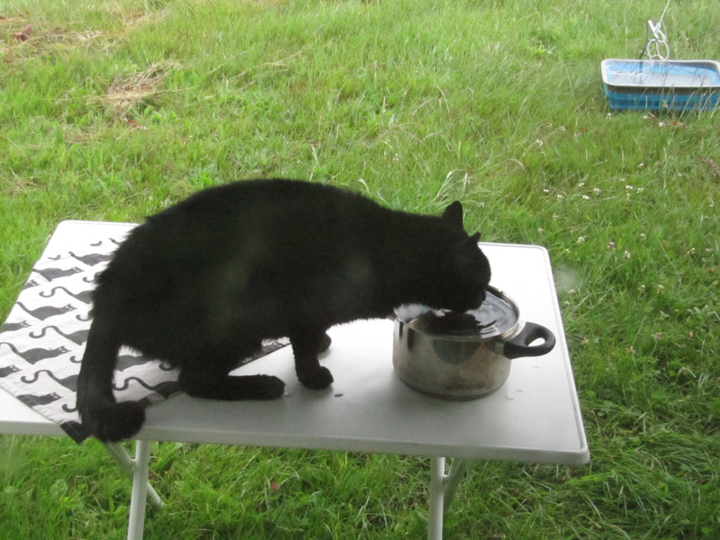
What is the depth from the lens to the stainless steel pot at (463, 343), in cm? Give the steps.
Edges: (394, 368), (553, 333)
True span across the view ≈ 29.2 cm
Apparent span = √((553 − 394)² + (368 − 333)²) = 163 px
Focal length ≈ 690 px
Distance from the camera = focal length × true span / apparent span = 690 × 29.2 / 163 = 123.6 cm
